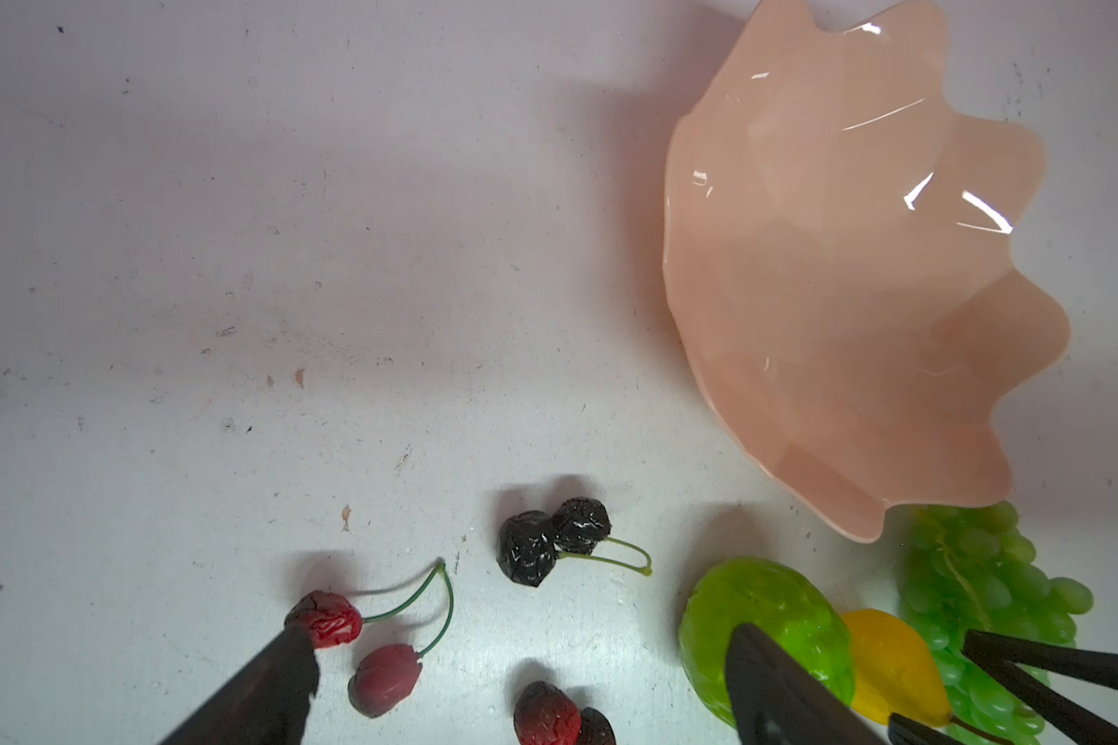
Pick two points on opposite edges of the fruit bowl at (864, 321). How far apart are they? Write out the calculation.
Physical size: about 22.9 cm
Edge pixels: (828, 33), (895, 504)
Size in pixels = sqrt((895 - 828)^2 + (504 - 33)^2) = 476 px
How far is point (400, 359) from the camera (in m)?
0.223
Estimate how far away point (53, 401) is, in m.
0.186
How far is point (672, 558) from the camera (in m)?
0.257
